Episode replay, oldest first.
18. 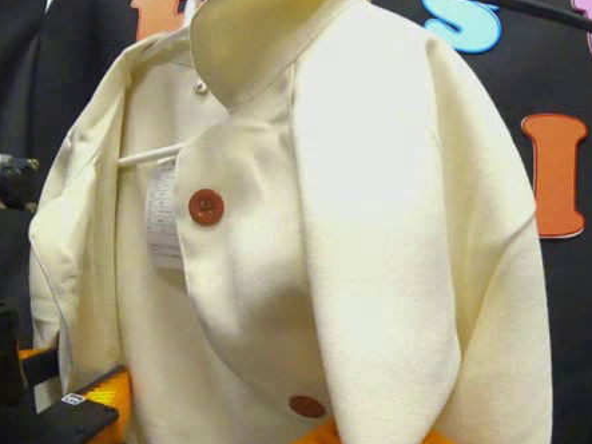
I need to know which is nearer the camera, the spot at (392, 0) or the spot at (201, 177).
The spot at (201, 177)
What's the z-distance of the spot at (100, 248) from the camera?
29.3 centimeters
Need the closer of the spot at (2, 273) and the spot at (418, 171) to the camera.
The spot at (418, 171)
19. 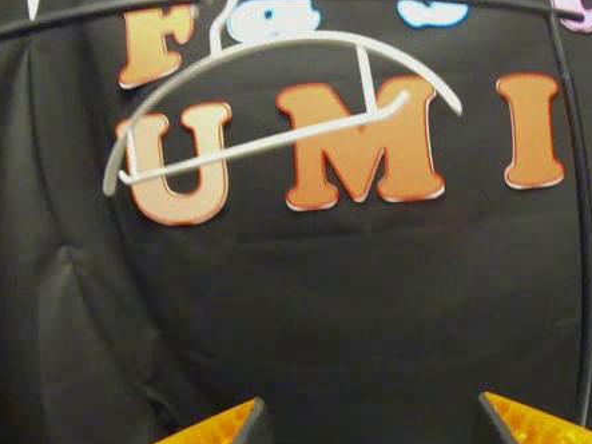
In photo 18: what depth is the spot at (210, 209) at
19.6 centimeters
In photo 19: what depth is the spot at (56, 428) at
98.6 centimeters
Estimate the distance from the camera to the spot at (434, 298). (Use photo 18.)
12.6 centimeters
